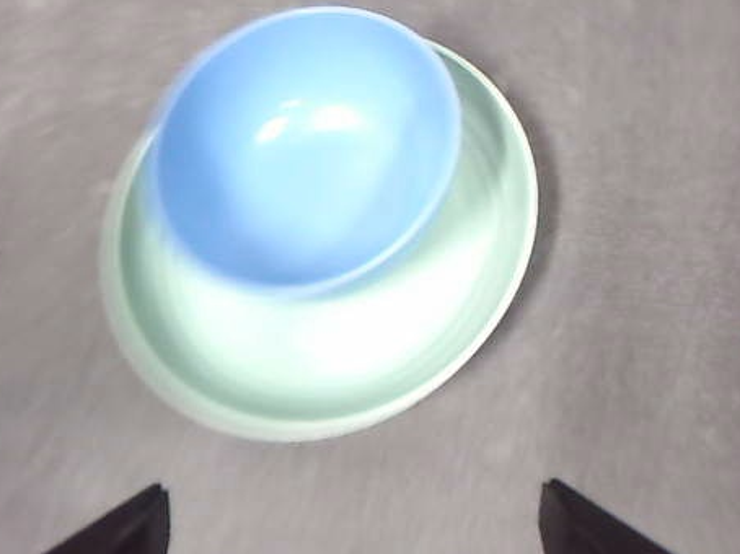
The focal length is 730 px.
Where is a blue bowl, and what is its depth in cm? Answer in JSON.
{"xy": [302, 157], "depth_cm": 37.4}
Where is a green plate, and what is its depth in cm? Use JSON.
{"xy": [259, 365], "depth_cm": 34.3}
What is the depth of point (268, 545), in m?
0.318
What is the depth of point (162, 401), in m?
0.352
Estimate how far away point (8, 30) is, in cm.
45.3
